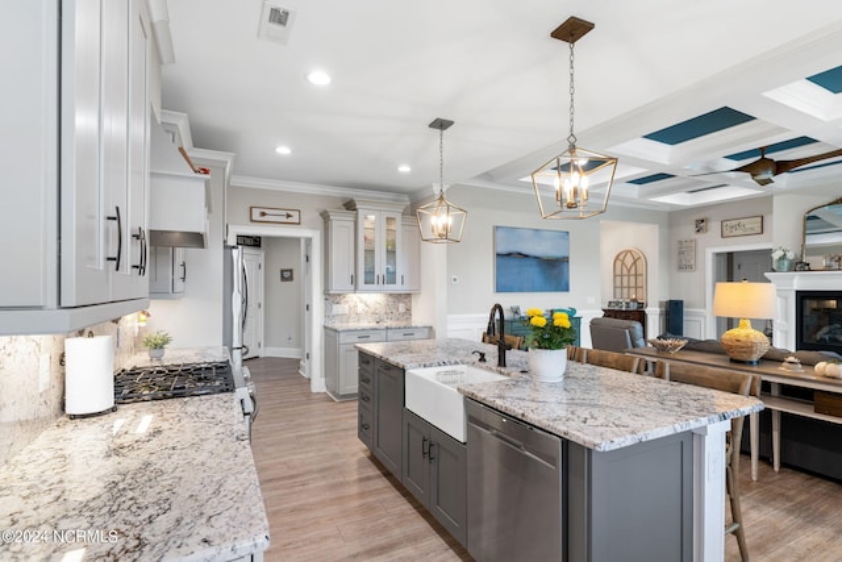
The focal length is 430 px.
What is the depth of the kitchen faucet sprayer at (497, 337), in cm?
252.1
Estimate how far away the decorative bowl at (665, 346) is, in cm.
378.3
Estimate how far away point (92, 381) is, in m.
1.657
